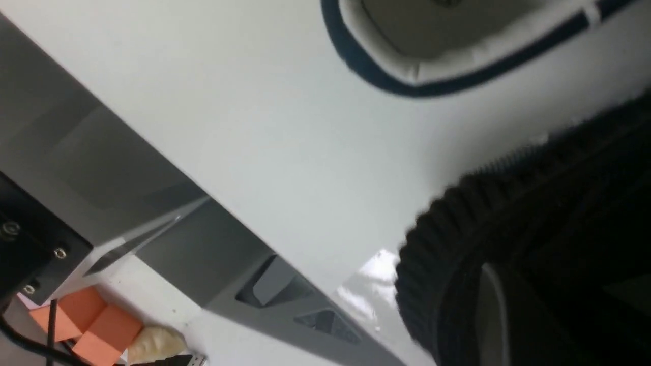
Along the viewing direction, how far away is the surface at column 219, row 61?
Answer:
It's 0.193 meters away.
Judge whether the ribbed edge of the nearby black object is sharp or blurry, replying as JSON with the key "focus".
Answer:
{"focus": "blurry"}
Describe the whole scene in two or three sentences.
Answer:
A white surface is seen at a tilted angle, with a black object with a ribbed edge on the right and part of a navy-and-white-edged item at the top. Grey and black gripper parts run along the left side and down toward the bottom. Small orange blocks and a beige lump are visible in the lower left corner.
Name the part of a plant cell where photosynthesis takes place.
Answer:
The chloroplast
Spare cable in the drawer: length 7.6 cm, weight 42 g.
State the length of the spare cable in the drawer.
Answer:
The spare cable is 7.6 cm long.
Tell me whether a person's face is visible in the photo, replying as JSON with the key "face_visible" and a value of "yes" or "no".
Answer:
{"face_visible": "no"}
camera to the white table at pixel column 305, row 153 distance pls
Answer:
The white table at pixel column 305, row 153 sits about 0.205 meters away.
